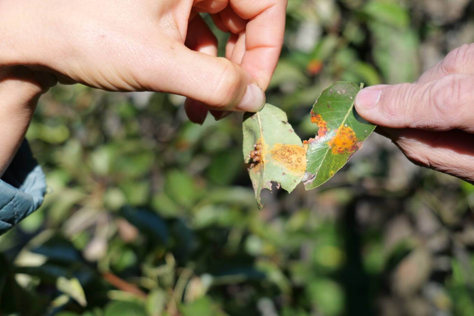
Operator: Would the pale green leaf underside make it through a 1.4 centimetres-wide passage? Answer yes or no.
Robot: No.
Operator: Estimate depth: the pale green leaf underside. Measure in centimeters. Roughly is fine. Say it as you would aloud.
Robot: Nineteen centimetres.
